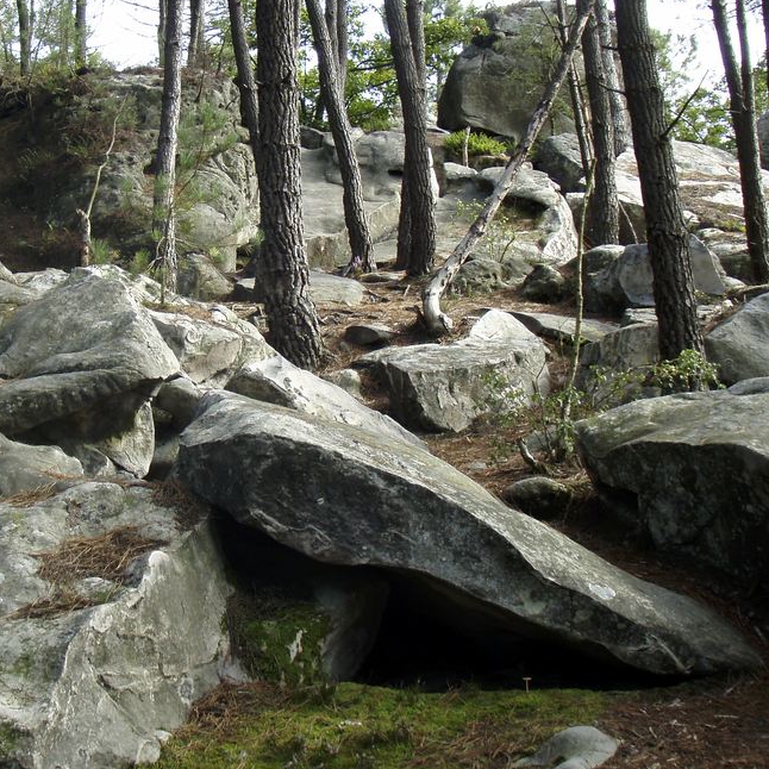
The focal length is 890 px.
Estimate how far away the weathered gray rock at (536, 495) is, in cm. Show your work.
Edges: (508, 485), (564, 513)
True size ~ 34.0 cm
Size in pixels = sqrt((564 - 508)**2 + (513 - 485)**2) = 63 px
Depth = focal length * true size / size in pixels = 890 * 34.0 / 63 = 480.3 cm
